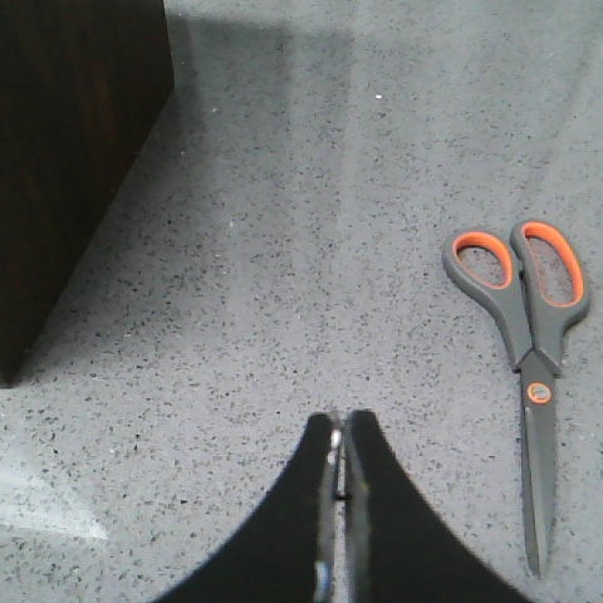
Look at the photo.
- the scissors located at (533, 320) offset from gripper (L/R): right: 4 inches
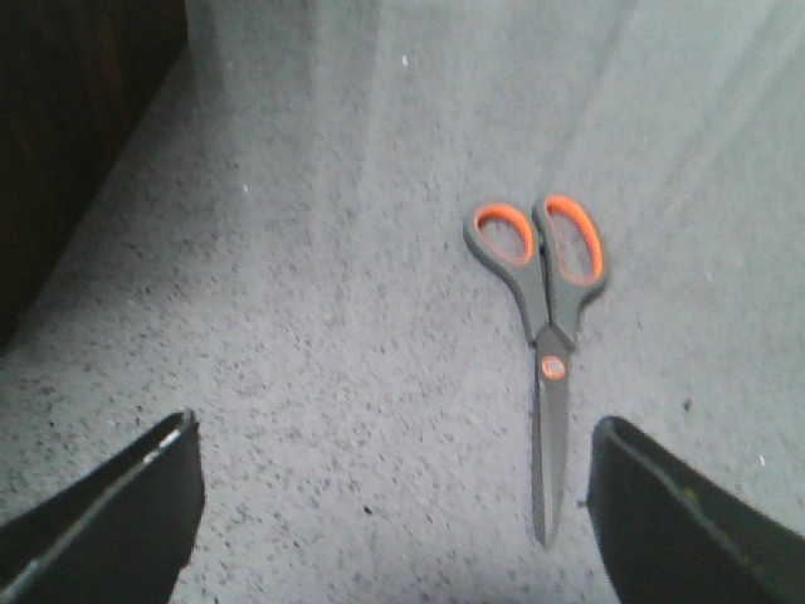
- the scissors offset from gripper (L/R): right: 3 inches
